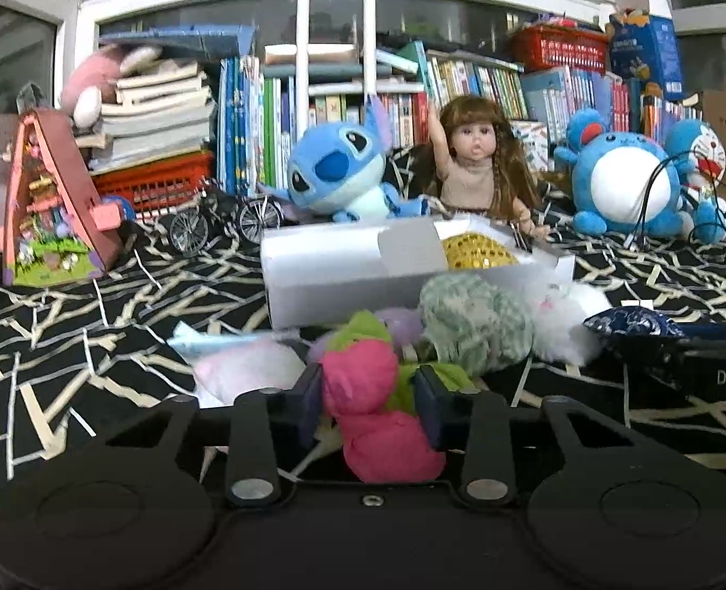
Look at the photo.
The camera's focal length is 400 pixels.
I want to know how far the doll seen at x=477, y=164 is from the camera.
roughly 22.8in
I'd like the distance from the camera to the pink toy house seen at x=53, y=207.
roughly 16.8in
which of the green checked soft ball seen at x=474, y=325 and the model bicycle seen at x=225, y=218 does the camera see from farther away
the model bicycle
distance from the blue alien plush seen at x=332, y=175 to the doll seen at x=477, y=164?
roughly 9.0in
